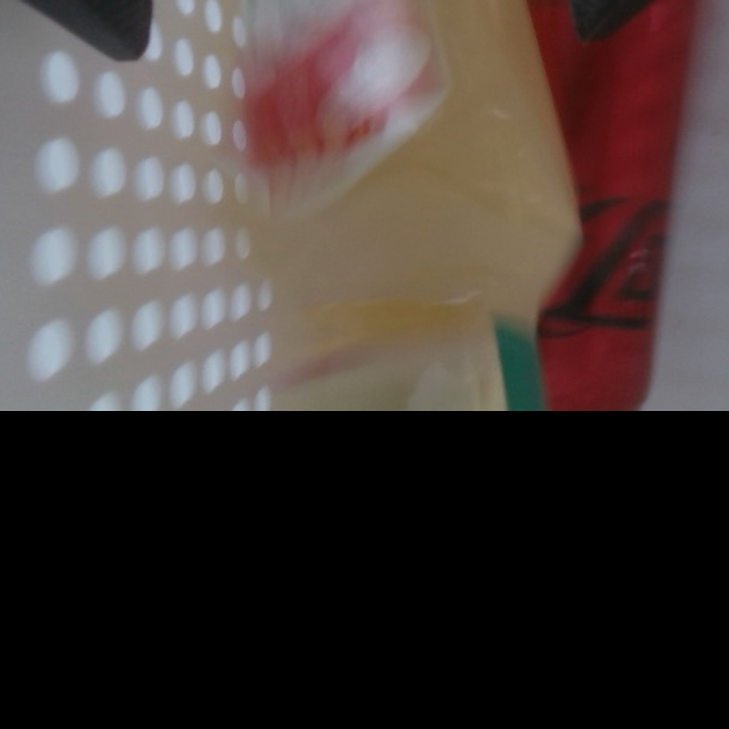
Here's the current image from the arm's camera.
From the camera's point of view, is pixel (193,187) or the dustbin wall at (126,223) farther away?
Pixel (193,187).
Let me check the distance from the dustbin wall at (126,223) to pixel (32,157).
32mm.
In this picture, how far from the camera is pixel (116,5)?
103mm.
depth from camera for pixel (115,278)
156mm.
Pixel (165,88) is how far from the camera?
174mm.
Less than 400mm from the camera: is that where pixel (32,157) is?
Yes.
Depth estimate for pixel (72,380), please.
153mm.
